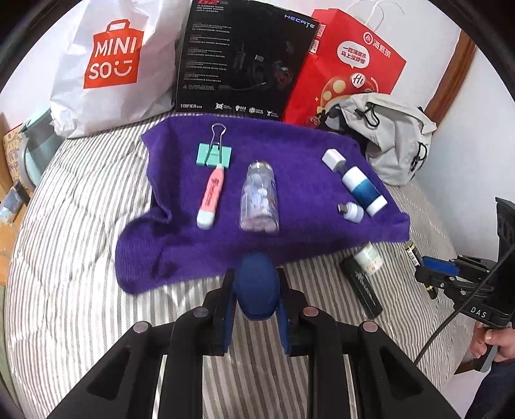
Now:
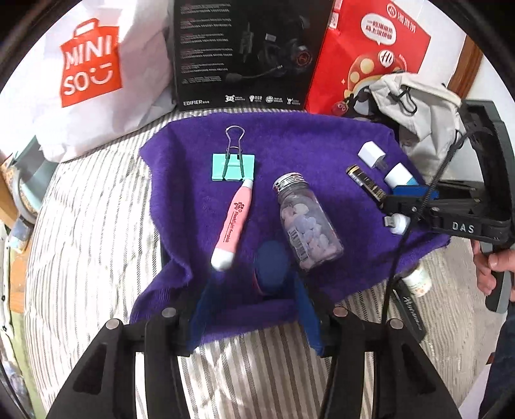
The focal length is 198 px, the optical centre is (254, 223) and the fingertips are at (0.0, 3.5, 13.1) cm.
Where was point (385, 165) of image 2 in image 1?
[345, 169]
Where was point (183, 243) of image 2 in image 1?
[169, 201]
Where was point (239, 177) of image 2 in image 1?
[218, 163]
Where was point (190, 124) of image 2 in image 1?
[185, 120]
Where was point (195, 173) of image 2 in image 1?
[184, 155]
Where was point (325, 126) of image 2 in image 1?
[293, 132]
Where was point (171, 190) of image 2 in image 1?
[165, 163]
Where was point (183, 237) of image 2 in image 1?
[169, 197]
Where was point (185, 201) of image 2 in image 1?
[172, 176]
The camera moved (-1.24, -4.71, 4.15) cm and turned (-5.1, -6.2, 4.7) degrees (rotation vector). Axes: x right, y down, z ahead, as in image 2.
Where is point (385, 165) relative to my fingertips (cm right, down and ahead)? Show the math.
Match in image 1: (345, 169)
Lens distortion: too large to triangulate
Depth by eye ~ 22.8 cm
Right of the camera ~ 18.5 cm
Down from the camera ~ -8.2 cm
From the fingertips = (right, down, depth) - fingertips = (18.5, -8.2, 22.8) - (0.0, 3.5, 13.1) = (18.5, -11.7, 9.7) cm
Is that point where the fingertips would close? no
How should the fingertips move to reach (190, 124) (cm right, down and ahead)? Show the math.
Match in image 1: (185, 120)
Lens distortion: too large to triangulate
Depth by eye ~ 19.3 cm
Right of the camera ~ -7.2 cm
Down from the camera ~ -11.1 cm
From the fingertips = (right, down, depth) - fingertips = (-7.2, -11.1, 19.3) - (0.0, 3.5, 13.1) = (-7.2, -14.6, 6.2) cm
Is that point where the fingertips would close? no
